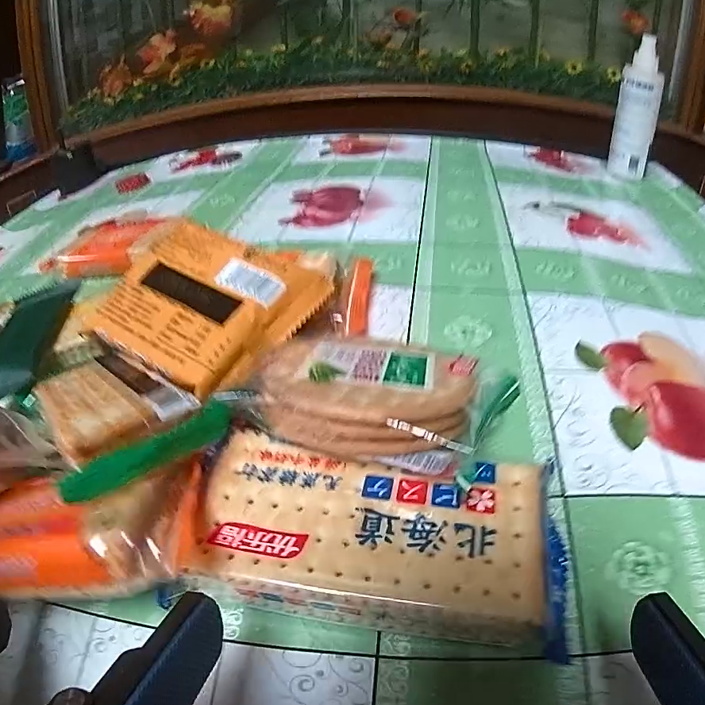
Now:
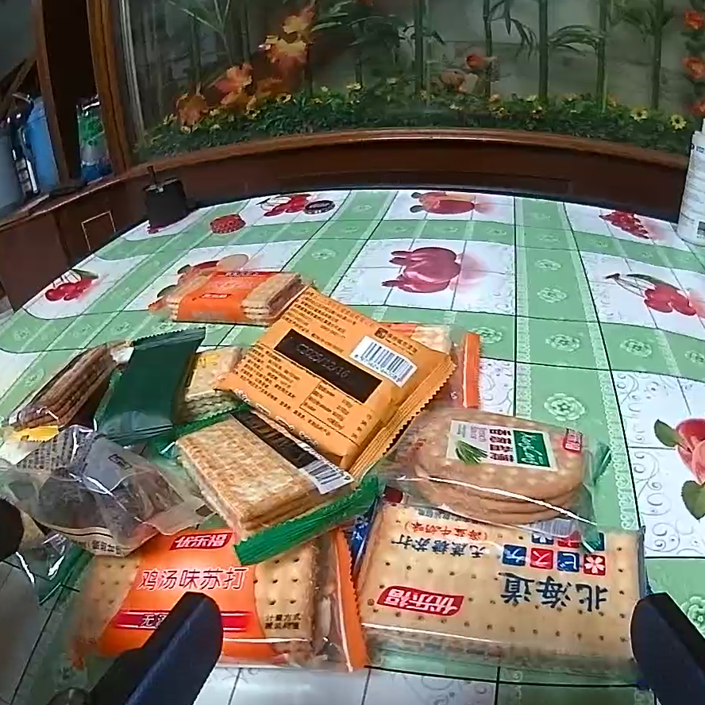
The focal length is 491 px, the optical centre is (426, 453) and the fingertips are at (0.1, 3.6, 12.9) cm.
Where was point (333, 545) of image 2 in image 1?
[171, 481]
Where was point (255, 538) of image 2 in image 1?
[82, 472]
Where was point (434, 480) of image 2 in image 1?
[275, 400]
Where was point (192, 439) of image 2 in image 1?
[47, 384]
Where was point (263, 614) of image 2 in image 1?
[90, 564]
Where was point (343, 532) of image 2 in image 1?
[183, 465]
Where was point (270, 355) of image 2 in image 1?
[133, 289]
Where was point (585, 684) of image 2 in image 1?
[487, 657]
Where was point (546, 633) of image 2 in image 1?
[412, 584]
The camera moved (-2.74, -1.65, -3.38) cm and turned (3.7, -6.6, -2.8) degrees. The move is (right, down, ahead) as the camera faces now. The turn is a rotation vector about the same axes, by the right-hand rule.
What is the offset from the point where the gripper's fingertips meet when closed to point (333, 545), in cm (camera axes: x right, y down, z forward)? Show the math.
Same point in image 1: (171, 481)
Lens distortion: too large to triangulate
Depth by eye: about 17.2 cm
Right of the camera = (x - centre x) * depth / focal length = (333 - 426) * 17.2 / 491 = -3.3 cm
Down from the camera = (y - centre y) * depth / focal length = (545 - 453) * 17.2 / 491 = 3.2 cm
Offset = (right, down, depth) - fingertips = (-3.3, 3.2, 17.2) - (0.1, 3.6, 12.9) = (-3.4, -0.4, 4.3) cm
Between the fingers? no
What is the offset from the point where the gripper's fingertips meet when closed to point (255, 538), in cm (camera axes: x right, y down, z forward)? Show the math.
Same point in image 1: (82, 472)
Lens distortion: too large to triangulate
Depth by eye: about 15.4 cm
Right of the camera: about -5.7 cm
Down from the camera: about 2.8 cm
Offset = (right, down, depth) - fingertips = (-5.7, 2.8, 15.4) - (0.1, 3.6, 12.9) = (-5.8, -0.8, 2.5) cm
Between the fingers? no
